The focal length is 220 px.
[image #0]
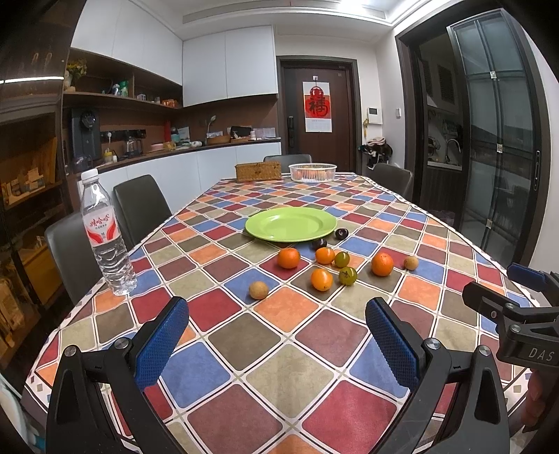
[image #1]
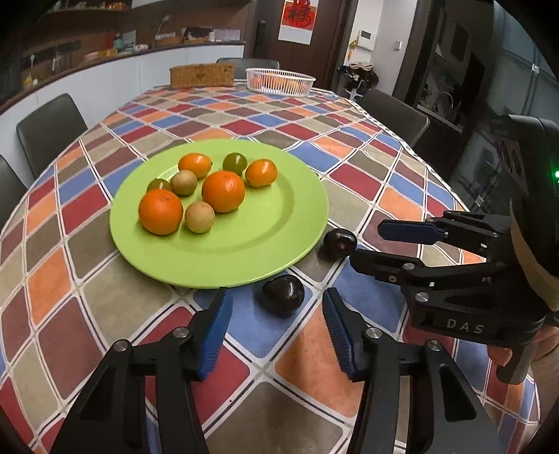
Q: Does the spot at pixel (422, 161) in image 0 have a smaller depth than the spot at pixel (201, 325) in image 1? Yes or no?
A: no
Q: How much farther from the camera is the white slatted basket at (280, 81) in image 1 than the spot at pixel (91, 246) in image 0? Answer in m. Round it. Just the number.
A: 0.3
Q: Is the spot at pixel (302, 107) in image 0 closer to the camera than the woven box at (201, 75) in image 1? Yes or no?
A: no
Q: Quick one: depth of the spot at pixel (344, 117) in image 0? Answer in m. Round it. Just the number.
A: 2.3
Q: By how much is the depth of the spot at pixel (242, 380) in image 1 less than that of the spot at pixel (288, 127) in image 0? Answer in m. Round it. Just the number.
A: 2.2
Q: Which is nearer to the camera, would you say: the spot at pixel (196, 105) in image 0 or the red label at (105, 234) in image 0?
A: red label at (105, 234) in image 0
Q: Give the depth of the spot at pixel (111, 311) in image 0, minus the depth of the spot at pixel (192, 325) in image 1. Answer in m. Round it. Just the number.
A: 0.2
